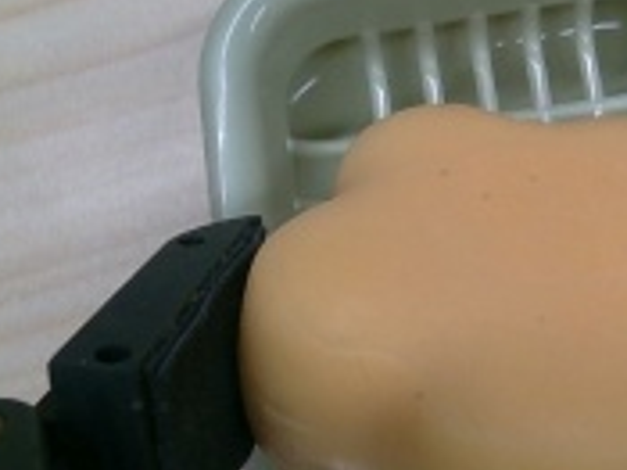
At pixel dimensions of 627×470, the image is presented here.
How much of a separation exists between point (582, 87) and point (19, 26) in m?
0.107

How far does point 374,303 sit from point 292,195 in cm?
4.9

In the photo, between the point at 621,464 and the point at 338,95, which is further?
the point at 338,95

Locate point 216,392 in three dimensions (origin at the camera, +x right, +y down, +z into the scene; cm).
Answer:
(-1.0, 1.6, 8.3)

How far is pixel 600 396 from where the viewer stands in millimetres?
68

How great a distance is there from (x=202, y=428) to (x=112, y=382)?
0.042 feet

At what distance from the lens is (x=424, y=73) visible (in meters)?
0.129

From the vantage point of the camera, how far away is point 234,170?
0.124m

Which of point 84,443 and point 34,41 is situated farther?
point 34,41

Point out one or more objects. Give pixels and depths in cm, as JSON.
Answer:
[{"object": "pale green soap dish", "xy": [252, 41], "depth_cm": 12.6}, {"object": "orange flower-shaped soap", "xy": [539, 364], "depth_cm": 7.1}]

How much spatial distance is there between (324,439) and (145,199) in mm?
86

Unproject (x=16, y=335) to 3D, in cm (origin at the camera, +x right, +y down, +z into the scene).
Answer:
(-5.2, 1.8, 15.3)

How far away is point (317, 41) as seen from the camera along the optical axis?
13.2 cm

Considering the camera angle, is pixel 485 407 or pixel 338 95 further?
pixel 338 95

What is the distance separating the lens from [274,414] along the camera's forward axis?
0.268 ft

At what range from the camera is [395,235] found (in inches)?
3.33

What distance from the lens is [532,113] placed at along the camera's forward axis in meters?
0.129

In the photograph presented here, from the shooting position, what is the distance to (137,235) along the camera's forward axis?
15.2 cm
